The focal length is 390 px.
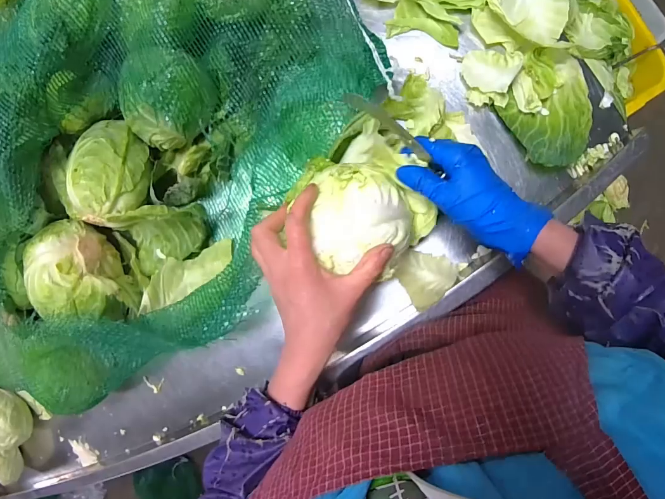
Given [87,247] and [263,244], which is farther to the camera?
[87,247]

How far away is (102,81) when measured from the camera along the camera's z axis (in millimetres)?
365

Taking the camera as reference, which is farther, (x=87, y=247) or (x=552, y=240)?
(x=87, y=247)

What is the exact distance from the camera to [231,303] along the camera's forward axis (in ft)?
1.258

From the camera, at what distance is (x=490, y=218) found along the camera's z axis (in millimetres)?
303

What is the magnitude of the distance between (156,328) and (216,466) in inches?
6.62

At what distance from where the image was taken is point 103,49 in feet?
1.119

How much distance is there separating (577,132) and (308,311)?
364mm

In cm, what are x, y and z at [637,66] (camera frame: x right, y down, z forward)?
(69.2, -37.9, 60.4)

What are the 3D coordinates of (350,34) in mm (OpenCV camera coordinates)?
(21, -222, 364)

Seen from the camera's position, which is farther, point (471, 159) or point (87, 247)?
point (87, 247)

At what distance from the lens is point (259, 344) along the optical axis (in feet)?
1.527

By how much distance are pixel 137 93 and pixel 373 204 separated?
27.3cm

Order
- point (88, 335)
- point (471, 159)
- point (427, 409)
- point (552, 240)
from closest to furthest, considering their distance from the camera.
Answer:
1. point (427, 409)
2. point (552, 240)
3. point (471, 159)
4. point (88, 335)

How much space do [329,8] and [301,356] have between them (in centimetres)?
34.8

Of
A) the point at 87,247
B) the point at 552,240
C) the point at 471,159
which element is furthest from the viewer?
the point at 87,247

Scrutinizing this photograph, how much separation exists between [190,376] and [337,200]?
31.8 centimetres

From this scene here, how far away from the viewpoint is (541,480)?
0.146m

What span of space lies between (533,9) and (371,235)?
37.7 cm

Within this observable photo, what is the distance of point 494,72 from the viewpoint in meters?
0.405

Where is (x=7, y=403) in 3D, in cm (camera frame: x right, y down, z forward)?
(-54.0, 28.4, 45.5)

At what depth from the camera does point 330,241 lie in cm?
34.0

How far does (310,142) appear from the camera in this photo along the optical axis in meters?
0.420
